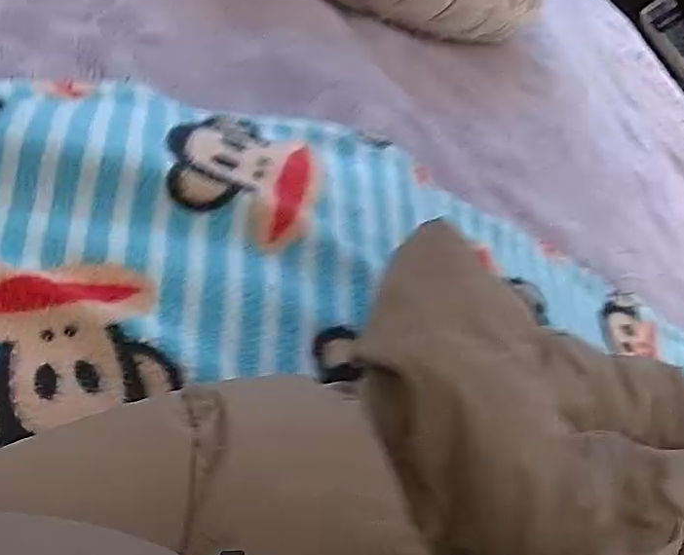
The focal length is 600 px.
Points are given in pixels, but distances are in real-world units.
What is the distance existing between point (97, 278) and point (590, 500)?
0.194m

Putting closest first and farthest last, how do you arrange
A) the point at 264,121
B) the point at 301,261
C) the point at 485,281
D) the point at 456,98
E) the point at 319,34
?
1. the point at 485,281
2. the point at 301,261
3. the point at 264,121
4. the point at 319,34
5. the point at 456,98

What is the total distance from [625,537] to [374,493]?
0.362 feet

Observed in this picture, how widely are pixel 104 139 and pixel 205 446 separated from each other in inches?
5.27

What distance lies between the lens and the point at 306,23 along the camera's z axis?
0.367 metres

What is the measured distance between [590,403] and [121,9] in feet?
1.021

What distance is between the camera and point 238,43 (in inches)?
12.88

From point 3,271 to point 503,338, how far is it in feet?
0.566

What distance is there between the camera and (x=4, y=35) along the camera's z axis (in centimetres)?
25.5

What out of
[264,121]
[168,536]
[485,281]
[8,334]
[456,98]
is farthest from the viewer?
[456,98]

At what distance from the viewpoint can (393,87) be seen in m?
0.368

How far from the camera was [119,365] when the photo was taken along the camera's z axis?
19.2 cm

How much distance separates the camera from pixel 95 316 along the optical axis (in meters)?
0.195

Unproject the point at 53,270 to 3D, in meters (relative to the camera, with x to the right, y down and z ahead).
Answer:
(-0.100, -0.005, 0.195)

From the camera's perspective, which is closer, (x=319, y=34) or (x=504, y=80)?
(x=319, y=34)

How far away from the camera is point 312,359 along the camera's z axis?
22.8 centimetres

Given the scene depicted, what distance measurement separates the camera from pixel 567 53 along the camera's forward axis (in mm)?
642

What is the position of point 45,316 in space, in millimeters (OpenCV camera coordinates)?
(-99, 11, 186)

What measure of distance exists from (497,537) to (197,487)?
0.102 m

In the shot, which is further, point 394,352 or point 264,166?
point 264,166

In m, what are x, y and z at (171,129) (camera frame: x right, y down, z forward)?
(-0.070, -0.066, 0.251)

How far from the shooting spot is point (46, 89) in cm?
23.8

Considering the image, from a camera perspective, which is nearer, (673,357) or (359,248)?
(359,248)
